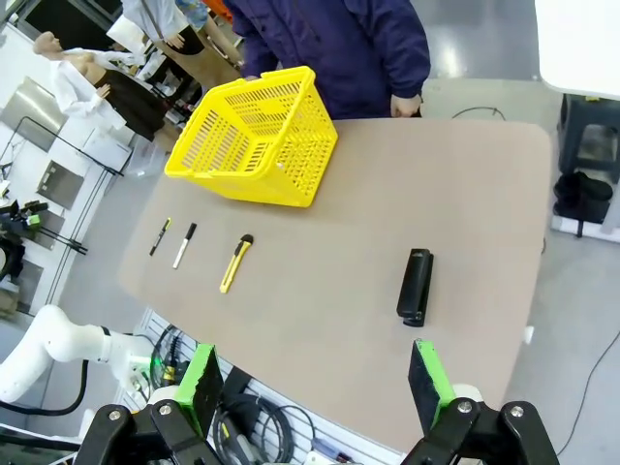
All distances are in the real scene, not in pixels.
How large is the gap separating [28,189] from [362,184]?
4.270 meters

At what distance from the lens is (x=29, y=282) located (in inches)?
130.80

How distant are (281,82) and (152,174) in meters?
3.018

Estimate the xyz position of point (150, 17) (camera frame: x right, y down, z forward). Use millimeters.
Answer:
(-944, -1323, 1618)

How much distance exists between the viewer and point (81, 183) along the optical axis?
3.722m

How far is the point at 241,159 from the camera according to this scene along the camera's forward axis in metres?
0.908

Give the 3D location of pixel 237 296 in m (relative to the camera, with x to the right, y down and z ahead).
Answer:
(-0.159, 0.119, 0.747)

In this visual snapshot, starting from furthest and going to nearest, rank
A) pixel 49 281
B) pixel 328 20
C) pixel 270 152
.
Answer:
pixel 49 281
pixel 328 20
pixel 270 152

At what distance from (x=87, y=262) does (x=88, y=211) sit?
76.0 cm

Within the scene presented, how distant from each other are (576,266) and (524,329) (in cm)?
102.4

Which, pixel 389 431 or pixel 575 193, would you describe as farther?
pixel 575 193

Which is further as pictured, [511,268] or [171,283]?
[171,283]

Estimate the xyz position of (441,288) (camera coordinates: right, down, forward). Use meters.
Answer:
(0.205, 0.072, 0.524)

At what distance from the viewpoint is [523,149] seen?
52.6 centimetres

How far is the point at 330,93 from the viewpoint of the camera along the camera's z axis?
92.1 centimetres

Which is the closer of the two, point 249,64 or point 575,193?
point 249,64

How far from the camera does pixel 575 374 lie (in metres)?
0.975

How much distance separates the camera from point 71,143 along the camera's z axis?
137.04 inches

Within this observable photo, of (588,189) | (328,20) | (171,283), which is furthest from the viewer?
(588,189)

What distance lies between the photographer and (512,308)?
1.479ft

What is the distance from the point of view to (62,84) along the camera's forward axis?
5.622ft

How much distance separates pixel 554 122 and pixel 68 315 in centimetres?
475.5

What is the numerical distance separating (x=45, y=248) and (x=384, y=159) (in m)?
4.433
